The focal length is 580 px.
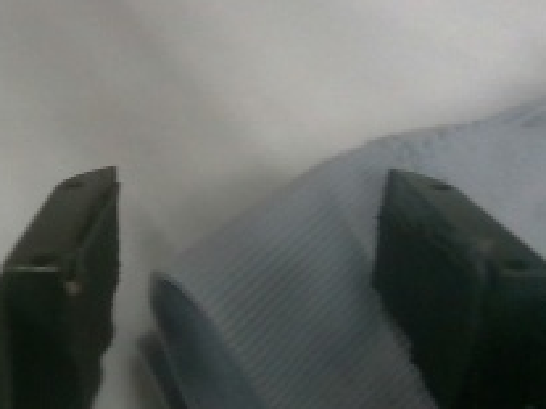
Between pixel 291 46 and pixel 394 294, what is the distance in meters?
0.104

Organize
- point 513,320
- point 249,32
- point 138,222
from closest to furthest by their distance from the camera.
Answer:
point 513,320, point 138,222, point 249,32

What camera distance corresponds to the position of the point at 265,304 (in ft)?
0.294

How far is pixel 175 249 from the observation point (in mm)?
135

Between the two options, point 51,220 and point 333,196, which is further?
point 333,196

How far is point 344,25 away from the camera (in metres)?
0.183

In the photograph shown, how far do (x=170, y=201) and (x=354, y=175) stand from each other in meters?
0.054

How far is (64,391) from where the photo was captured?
0.226 ft

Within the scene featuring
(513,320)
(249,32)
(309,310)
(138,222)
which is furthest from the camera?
(249,32)

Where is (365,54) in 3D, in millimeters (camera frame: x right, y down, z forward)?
(27, -46, 179)

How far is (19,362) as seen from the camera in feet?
0.219

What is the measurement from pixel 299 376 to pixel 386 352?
0.047ft

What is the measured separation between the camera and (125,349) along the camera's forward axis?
12.1cm

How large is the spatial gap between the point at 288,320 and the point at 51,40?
0.362 feet

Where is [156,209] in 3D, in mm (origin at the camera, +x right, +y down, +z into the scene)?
(-29, 1, 139)

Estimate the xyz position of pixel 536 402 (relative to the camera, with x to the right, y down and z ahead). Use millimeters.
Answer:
(30, 23, 72)

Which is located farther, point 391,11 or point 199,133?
point 391,11

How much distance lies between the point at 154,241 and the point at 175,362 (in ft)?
0.151

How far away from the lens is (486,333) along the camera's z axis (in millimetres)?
71

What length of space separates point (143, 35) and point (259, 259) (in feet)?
0.318

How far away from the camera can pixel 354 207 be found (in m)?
0.102

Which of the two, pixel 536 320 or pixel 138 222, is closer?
pixel 536 320

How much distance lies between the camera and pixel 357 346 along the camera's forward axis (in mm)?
92
